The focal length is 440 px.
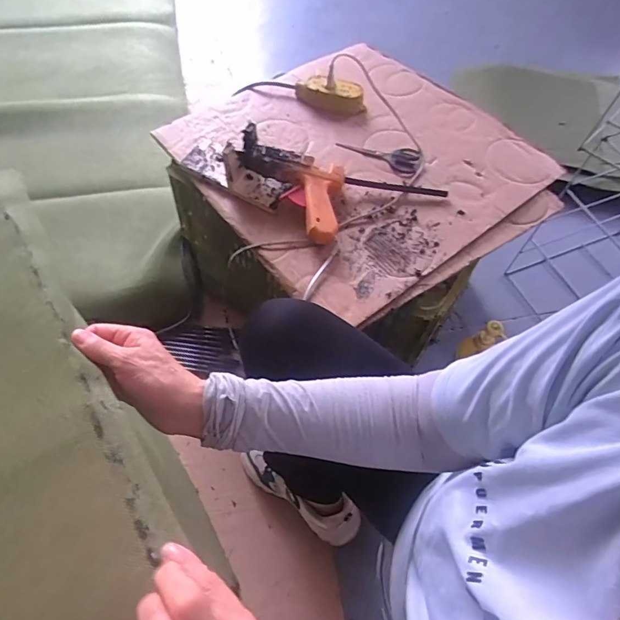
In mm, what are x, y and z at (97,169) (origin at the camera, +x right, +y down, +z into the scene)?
(-567, -373, 1171)

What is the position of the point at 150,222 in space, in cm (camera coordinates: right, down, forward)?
(-39.0, -21.2, 106.7)

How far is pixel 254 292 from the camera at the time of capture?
2.975ft

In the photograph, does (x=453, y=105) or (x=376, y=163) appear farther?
(x=453, y=105)

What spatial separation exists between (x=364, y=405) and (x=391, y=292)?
309 mm

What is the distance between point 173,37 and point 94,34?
0.787ft

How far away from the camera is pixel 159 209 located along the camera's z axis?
3.520ft

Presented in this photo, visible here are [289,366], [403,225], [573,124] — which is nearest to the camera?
[289,366]

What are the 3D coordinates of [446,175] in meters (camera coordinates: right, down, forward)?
(0.243, -0.240, 0.807)

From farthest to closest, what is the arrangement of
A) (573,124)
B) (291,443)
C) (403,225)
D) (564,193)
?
(573,124)
(564,193)
(403,225)
(291,443)

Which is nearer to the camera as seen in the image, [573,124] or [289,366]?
[289,366]

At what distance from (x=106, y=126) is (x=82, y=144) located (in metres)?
0.083

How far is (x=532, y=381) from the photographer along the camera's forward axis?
279 mm

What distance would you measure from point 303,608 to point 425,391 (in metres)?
0.557

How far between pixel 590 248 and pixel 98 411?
4.168 ft

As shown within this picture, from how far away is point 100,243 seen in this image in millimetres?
1048

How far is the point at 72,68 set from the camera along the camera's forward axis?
1.385 meters

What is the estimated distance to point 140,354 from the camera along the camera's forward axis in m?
0.356

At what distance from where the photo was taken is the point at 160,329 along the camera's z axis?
948 millimetres

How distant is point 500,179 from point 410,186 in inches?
6.75

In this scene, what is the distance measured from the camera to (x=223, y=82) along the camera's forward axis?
4.936 feet

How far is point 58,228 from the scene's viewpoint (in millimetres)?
1034
